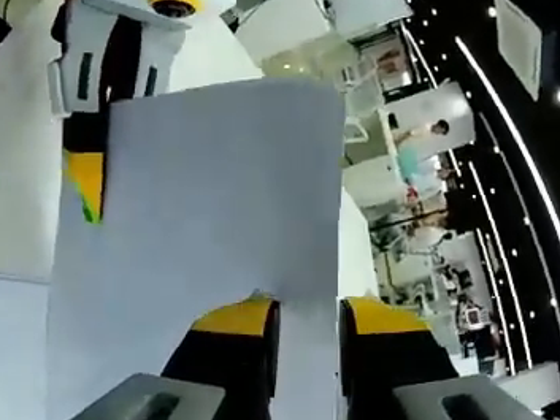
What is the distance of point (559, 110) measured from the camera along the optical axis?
2.553 metres

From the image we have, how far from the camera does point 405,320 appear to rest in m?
0.089

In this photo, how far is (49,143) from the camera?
225 millimetres

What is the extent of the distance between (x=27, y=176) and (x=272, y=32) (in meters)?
2.056

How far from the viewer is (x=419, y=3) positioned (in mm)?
4347

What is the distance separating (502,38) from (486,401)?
13.380 ft

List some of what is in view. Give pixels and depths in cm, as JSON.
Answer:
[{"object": "flat sheet", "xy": [218, 190], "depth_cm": 14.4}]

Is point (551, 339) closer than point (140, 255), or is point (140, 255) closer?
point (140, 255)

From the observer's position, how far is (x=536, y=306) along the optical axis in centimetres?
428.8

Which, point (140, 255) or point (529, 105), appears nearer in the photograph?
point (140, 255)

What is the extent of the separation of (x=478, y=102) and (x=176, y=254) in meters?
5.540

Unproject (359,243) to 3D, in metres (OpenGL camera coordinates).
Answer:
(0.255, -0.113, -1.068)

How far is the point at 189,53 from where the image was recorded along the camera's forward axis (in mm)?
440

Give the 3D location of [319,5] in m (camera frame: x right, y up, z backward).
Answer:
(0.241, 1.314, -1.855)

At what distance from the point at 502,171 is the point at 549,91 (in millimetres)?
2615

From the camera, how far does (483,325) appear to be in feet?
16.109

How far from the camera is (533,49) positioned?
2.151m

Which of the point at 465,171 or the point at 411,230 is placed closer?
the point at 411,230
